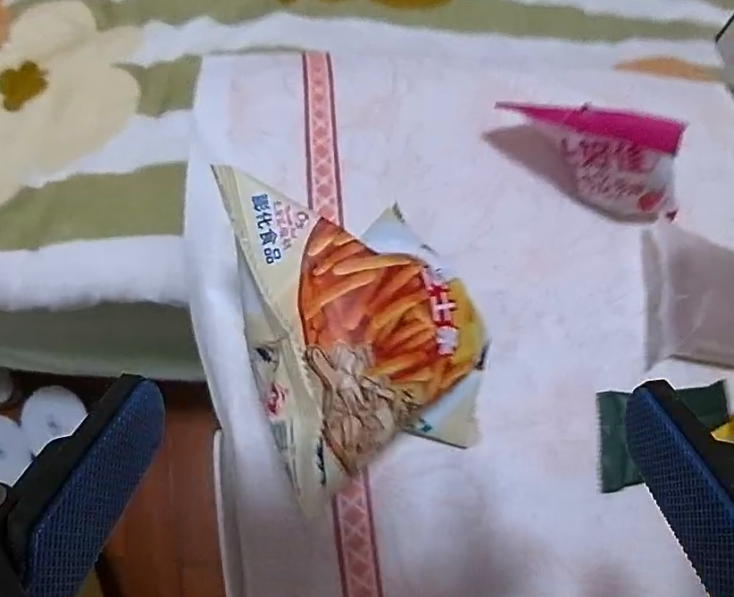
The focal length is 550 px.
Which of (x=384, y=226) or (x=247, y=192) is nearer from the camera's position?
(x=247, y=192)

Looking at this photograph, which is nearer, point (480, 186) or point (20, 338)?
point (480, 186)

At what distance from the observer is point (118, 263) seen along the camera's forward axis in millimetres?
410

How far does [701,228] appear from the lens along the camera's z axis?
0.324 metres

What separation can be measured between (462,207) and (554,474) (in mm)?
153

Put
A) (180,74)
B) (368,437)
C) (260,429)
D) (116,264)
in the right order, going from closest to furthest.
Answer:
(368,437), (260,429), (116,264), (180,74)

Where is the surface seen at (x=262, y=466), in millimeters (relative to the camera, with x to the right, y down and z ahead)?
(-47, 76, 236)

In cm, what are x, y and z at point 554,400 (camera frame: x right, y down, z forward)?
(9.6, 5.5, 27.1)

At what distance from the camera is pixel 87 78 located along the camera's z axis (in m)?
0.483

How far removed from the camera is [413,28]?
59.2 centimetres

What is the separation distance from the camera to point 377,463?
9.71 inches

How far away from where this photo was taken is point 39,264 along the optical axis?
1.354 ft

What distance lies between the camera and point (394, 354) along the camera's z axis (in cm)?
18.8

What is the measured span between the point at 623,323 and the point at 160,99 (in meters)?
0.444

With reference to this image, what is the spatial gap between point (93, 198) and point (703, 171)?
1.622 ft

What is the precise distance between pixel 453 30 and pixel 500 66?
1.006 feet

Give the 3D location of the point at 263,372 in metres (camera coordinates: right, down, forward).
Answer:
(-0.038, 0.027, 0.198)

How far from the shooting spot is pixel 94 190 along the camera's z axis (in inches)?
17.18

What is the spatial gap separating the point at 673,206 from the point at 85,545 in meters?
0.360

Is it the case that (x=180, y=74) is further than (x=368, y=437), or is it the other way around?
(x=180, y=74)

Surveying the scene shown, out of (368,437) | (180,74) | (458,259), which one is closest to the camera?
(368,437)

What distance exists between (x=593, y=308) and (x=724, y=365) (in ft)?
0.336

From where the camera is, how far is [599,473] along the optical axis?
0.260 m
